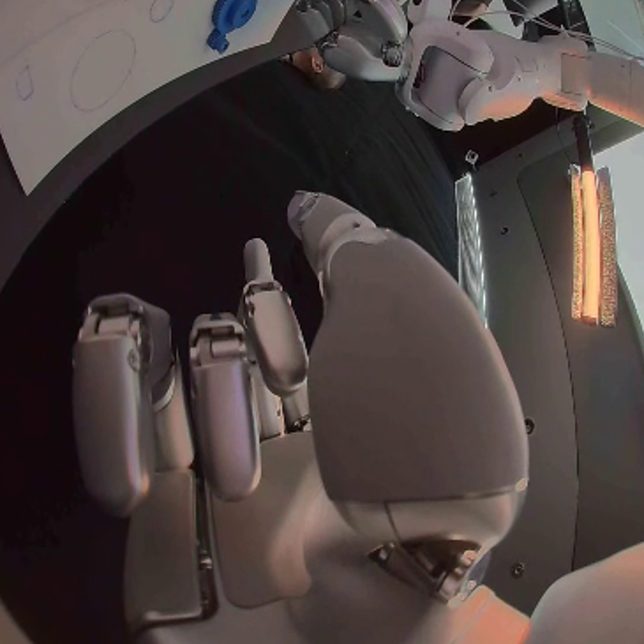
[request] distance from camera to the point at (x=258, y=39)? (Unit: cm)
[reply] 25.5 centimetres.
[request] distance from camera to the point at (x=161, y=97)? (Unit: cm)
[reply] 20.5 centimetres.
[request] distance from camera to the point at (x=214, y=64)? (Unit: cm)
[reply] 24.5 centimetres.
